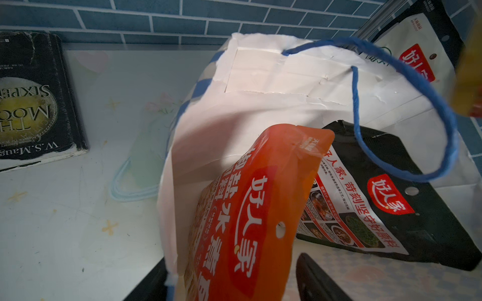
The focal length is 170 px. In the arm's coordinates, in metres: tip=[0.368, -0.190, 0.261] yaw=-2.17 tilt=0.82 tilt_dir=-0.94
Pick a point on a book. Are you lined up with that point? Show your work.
Book: at (42, 136)
Where the gripper would land, going straight down: (191, 228)
Gap right in the picture ≈ -0.237 m
Gap up in the picture ≈ 0.136 m
Picture right, in the arm's axes = (cos(yaw), sin(yaw)) = (cos(-2.17), sin(-2.17)) = (-0.564, -0.826)
Picture up, in the arm's axes = (-sin(yaw), cos(yaw)) = (0.826, -0.564)
Move = gap right × picture right + gap up × picture up = -0.237 × (-0.564, -0.826) + 0.136 × (0.826, -0.564) = (0.246, 0.119) m
Goal = tip + move = (0.368, -0.190) + (0.246, 0.119) = (0.614, -0.071) m
Distance to move = √(0.246² + 0.119²) = 0.273 m
Lined up (within 0.02 m)? 0.273 ≥ 0.02, so no
